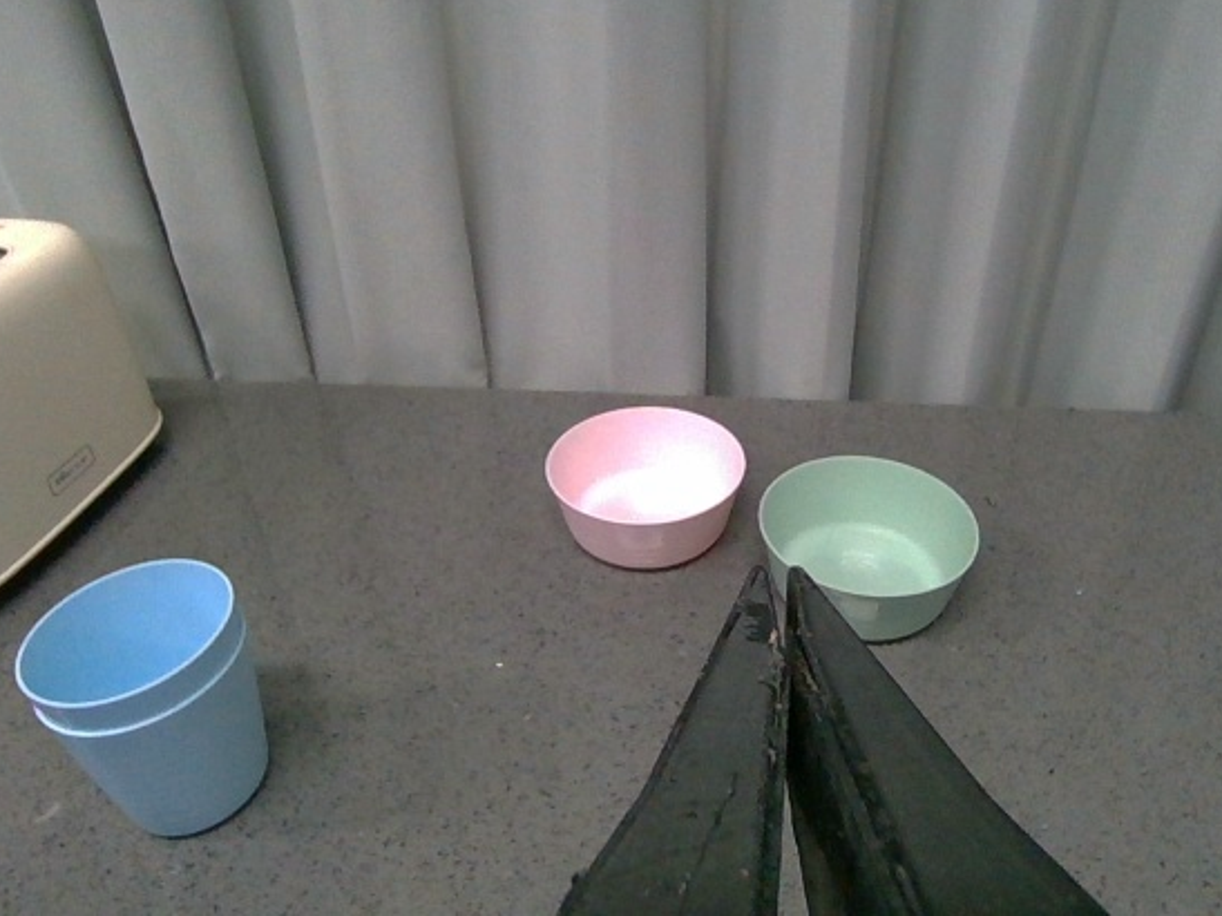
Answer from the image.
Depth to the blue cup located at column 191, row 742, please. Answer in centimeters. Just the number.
34.2
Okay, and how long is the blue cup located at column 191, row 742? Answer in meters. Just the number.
0.114
